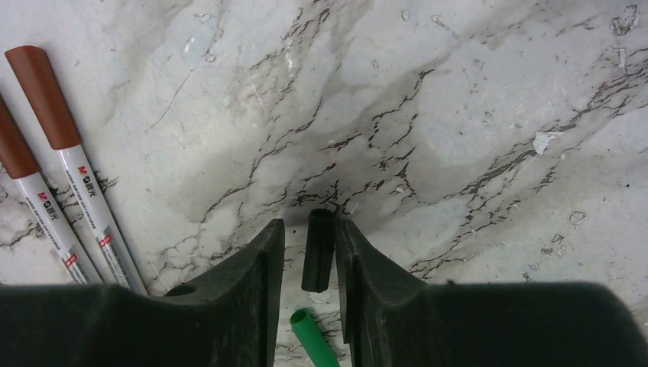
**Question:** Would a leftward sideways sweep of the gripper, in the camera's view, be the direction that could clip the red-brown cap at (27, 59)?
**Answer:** Yes.

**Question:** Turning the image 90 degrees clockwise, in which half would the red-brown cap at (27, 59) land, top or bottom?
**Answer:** Top.

